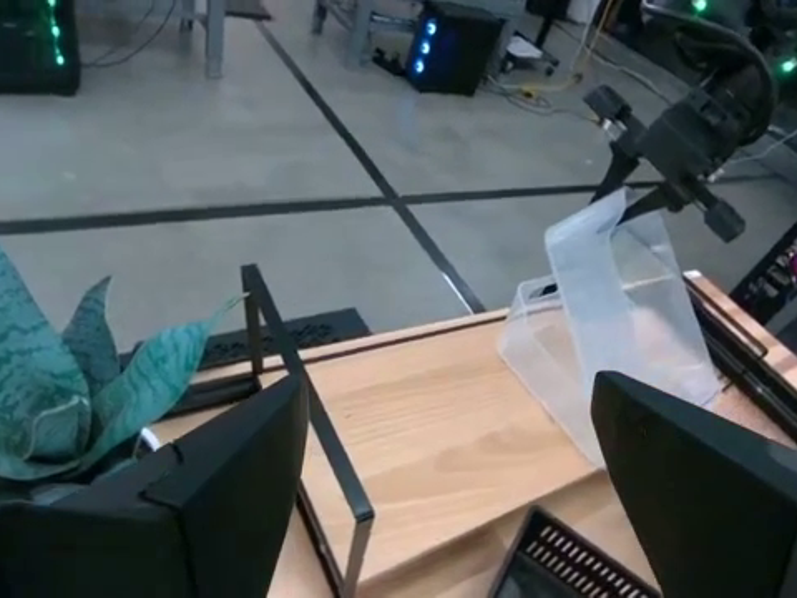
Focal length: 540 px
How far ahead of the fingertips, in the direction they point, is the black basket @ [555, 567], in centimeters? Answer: 27.0 centimeters
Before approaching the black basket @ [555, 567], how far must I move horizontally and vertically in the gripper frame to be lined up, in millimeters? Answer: 126 millimeters right, 326 millimeters down
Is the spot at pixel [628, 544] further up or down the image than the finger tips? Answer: down
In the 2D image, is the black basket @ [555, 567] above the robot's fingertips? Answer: no
